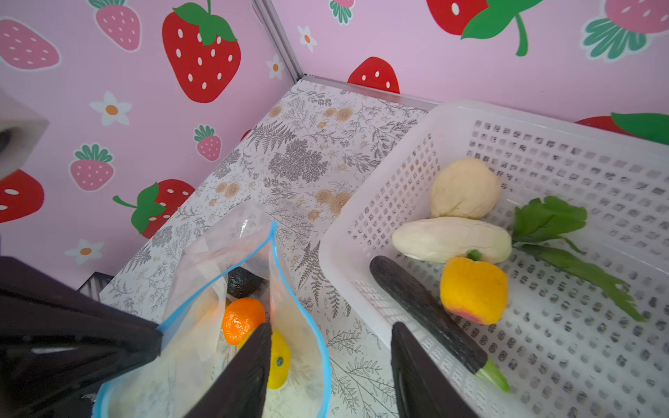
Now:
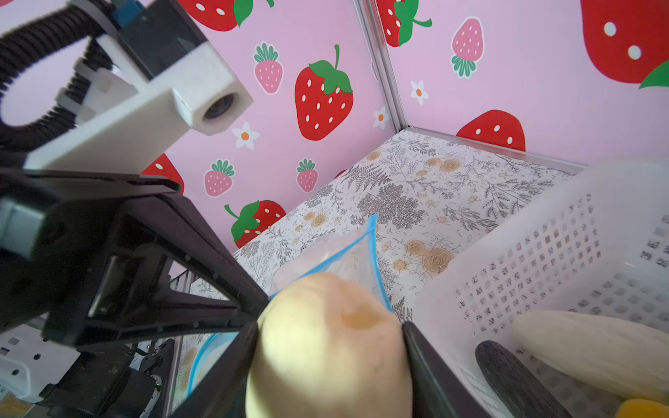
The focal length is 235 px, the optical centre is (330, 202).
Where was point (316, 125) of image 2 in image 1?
[203, 85]
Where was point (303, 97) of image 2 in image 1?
[178, 52]
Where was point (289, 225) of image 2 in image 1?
[201, 201]
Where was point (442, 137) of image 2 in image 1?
[336, 85]
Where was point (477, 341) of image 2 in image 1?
[370, 259]
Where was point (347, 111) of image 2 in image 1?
[236, 64]
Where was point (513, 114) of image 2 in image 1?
[387, 60]
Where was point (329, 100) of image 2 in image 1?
[212, 53]
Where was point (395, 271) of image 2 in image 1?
[310, 221]
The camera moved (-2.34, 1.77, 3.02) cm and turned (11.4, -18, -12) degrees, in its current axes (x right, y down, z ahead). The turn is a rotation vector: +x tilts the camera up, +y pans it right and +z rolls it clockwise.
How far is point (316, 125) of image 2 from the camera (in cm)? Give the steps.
Match in image 1: (203, 85)
Lens distortion: small, but non-square pixels can throw off triangulation
Depth by eye ≈ 65.2 cm
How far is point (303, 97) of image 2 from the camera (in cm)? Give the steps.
Match in image 1: (178, 52)
Lens distortion: small, but non-square pixels can throw off triangulation
Depth by eye ≈ 61.2 cm
